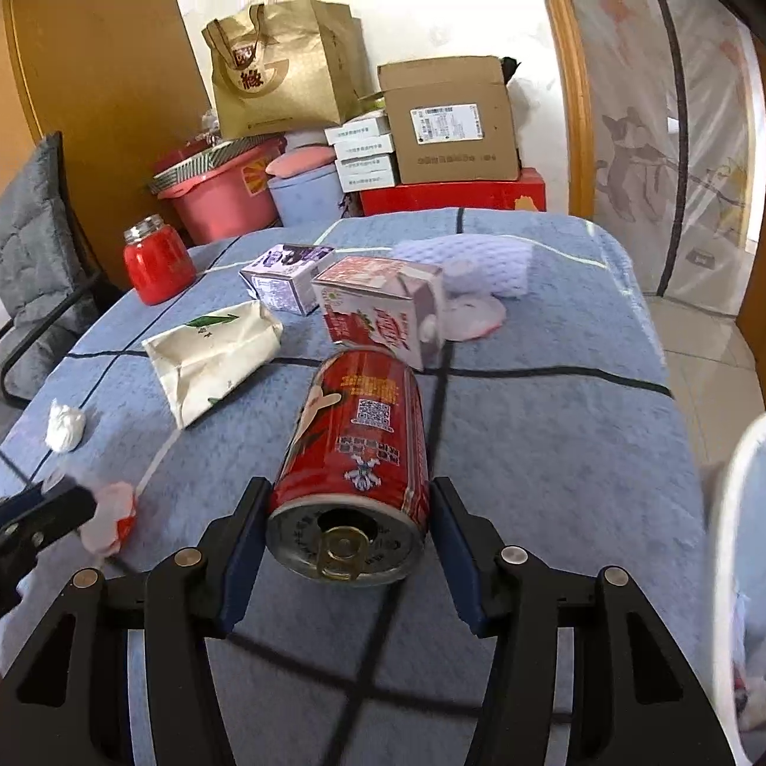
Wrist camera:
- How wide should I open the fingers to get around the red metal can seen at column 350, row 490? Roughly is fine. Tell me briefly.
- It measures about 4 cm.
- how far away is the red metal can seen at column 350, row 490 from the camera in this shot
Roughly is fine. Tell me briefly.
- That's 9 cm.
